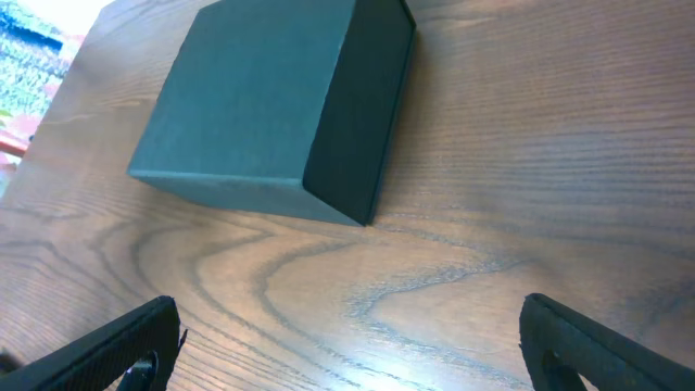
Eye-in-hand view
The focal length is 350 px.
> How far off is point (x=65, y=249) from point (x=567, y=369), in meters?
0.617 m.
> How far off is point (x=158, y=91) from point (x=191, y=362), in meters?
0.400 m.
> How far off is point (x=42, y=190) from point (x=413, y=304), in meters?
0.721 m.
